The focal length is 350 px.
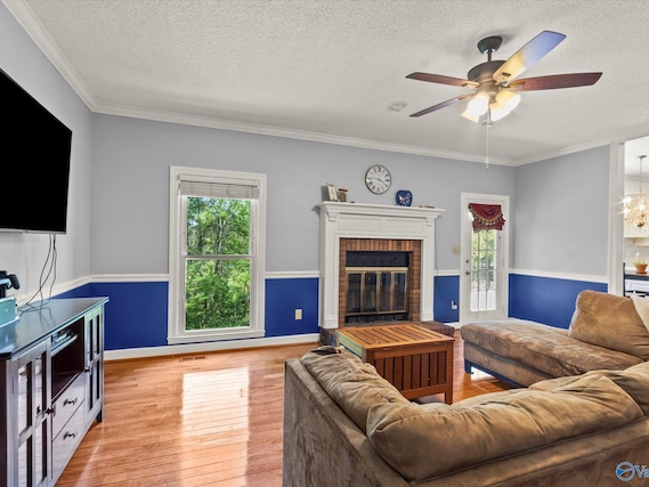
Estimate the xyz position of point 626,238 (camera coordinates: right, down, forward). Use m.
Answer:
(6.24, -0.09, 7.28)

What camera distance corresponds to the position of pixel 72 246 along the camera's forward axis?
3.02m

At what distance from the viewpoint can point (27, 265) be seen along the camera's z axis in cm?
228

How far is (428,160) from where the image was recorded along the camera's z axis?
5076 millimetres

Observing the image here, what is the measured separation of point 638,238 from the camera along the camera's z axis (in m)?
7.22

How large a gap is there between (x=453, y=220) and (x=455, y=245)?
0.38 metres

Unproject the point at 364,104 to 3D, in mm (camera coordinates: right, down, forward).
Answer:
(398, -1387, 3483)

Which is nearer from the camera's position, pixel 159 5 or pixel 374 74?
pixel 159 5

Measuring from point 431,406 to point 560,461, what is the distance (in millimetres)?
339

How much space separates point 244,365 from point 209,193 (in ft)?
6.26

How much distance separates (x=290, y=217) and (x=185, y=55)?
6.93ft

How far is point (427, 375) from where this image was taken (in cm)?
267

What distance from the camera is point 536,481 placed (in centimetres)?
89

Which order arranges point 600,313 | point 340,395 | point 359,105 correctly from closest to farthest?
point 340,395 → point 600,313 → point 359,105

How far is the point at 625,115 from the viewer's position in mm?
3667

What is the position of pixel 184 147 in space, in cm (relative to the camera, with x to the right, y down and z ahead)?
(-156, -106, 385)

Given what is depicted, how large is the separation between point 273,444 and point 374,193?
3369 mm

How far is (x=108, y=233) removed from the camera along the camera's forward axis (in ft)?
11.8

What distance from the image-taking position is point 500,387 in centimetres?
309

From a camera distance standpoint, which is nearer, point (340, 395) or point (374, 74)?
point (340, 395)

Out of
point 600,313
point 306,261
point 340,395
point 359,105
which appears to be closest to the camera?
point 340,395

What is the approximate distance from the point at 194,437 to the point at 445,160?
465 centimetres
